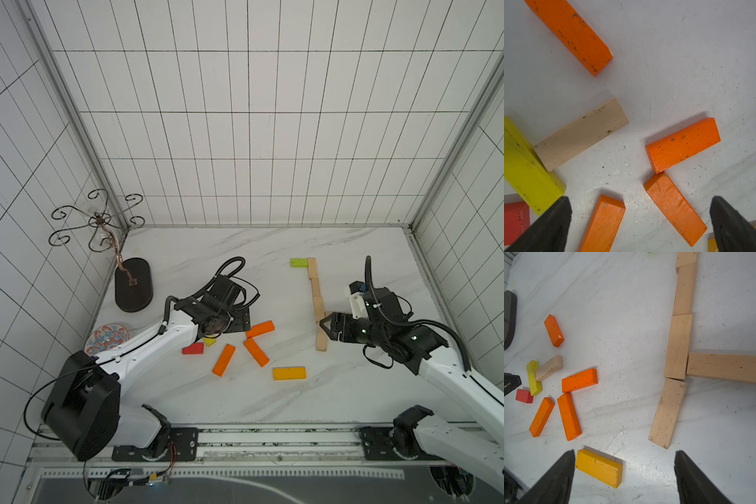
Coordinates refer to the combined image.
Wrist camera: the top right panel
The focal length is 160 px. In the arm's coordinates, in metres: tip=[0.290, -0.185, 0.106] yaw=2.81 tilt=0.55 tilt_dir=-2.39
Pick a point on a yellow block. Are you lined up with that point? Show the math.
Yellow block: pixel (515, 162)
Spot straight below the gripper: (615, 161)
Error right in the image ≈ -0.090 m
Error up in the image ≈ 0.009 m
Image right, in the arm's axes = (cos(yaw), sin(yaw)) = (cos(2.81), sin(2.81)) = (-0.946, 0.326)
Image up, in the arm's axes = (-sin(yaw), cos(yaw)) = (-0.326, -0.946)
Move = error right * image right + error up * image up = -0.090 * (-0.946, 0.326) + 0.009 * (-0.326, -0.946) = (0.082, -0.038) m
New position = tip + move = (0.290, -0.185) + (0.082, -0.038) = (0.372, -0.223) m
Length of the move = sqrt(0.082^2 + (-0.038)^2) = 0.090 m
Lined up (within 0.02 m)? 0.090 >= 0.02, so no
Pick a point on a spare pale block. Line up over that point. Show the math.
Spare pale block: pixel (581, 134)
Spot straight below the gripper: (615, 161)
Error right in the image ≈ -0.034 m
Error up in the image ≈ 0.031 m
Image right, in the arm's axes = (cos(yaw), sin(yaw)) = (cos(2.81), sin(2.81)) = (-0.946, 0.326)
Image up, in the arm's axes = (-sin(yaw), cos(yaw)) = (-0.326, -0.946)
Move = error right * image right + error up * image up = -0.034 * (-0.946, 0.326) + 0.031 * (-0.326, -0.946) = (0.022, -0.040) m
New position = tip + move = (0.290, -0.185) + (0.022, -0.040) = (0.312, -0.225) m
Length of the move = sqrt(0.022^2 + (-0.040)^2) = 0.046 m
Lined up to begin with (within 0.02 m)? 0.046 >= 0.02, so no
